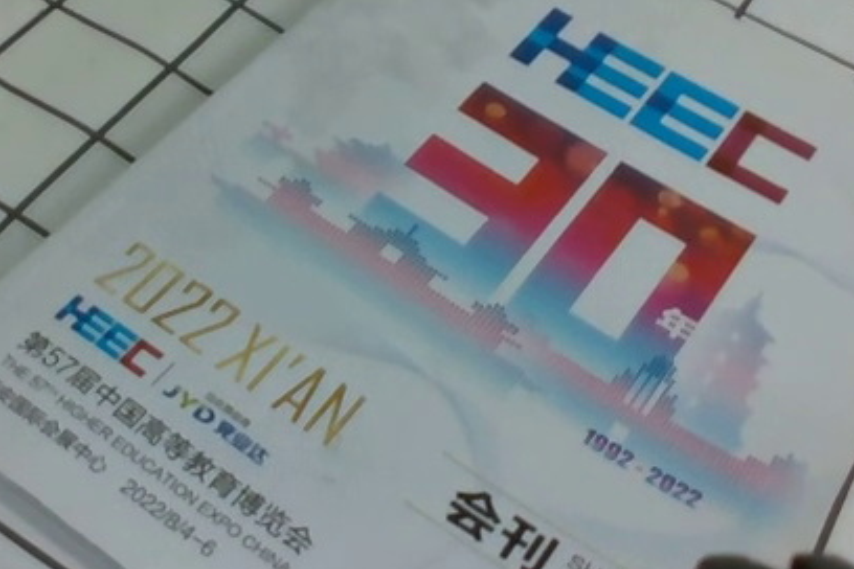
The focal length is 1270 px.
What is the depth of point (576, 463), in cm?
34.5
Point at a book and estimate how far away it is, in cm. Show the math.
Location: (513, 304)
Edges: (149, 155), (813, 541)
Size in the image = √((813 - 149)² + (541 - 155)²) = 768 px
Physical size ≈ 21.8 cm
Distance from the camera = focal length × physical size / size in the image = 1270 × 21.8 / 768 = 36.0 cm
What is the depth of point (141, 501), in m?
0.326
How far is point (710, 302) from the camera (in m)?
0.383
